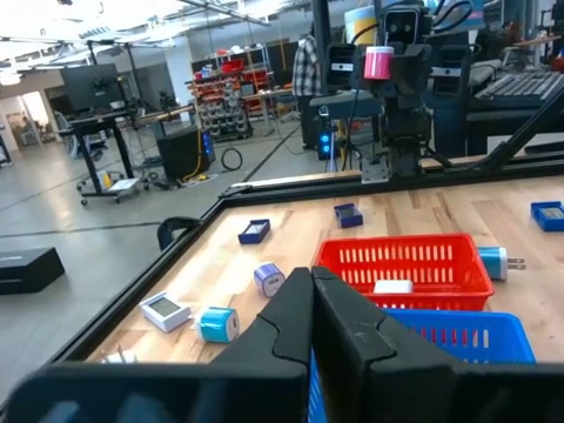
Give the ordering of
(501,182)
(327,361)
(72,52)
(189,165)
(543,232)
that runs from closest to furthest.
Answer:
(327,361) → (543,232) → (501,182) → (189,165) → (72,52)

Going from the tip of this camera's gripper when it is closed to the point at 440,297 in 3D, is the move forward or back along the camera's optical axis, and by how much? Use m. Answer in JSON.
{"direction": "forward", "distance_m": 0.191}

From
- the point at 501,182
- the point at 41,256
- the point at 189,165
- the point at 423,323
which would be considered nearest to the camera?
the point at 423,323

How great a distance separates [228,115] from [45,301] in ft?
11.247

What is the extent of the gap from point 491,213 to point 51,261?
2836mm

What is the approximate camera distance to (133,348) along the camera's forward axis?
1.299 ft

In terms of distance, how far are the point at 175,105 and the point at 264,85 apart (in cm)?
121.6

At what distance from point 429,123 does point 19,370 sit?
2.014 m

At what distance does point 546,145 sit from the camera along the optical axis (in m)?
0.752

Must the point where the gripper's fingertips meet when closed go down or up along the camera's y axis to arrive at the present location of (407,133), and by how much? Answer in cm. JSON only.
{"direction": "up", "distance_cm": 15.6}

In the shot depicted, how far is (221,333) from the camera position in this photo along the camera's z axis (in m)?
0.371

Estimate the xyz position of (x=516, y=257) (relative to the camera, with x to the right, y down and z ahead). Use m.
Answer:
(0.267, 0.053, 0.434)

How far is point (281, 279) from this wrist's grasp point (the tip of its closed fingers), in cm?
34.3

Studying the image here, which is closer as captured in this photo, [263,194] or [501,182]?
[501,182]

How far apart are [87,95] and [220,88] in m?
1.859

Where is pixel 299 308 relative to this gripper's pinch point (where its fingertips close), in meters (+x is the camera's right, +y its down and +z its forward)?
(-0.005, 0.000, -0.033)

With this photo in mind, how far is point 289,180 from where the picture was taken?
832 mm

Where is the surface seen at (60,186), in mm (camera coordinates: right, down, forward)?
(-3051, -348, 5160)

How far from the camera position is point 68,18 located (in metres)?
4.602

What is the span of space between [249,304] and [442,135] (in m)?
0.747

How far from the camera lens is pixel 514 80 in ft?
3.519

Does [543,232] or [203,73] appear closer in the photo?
[543,232]

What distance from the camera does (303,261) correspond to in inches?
20.32

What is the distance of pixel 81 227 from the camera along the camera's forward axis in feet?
11.577

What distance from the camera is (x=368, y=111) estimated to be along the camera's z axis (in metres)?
1.041

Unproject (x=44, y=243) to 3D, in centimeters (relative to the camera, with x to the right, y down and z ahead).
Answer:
(-209.2, 28.4, 328.3)

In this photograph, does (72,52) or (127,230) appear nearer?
(127,230)
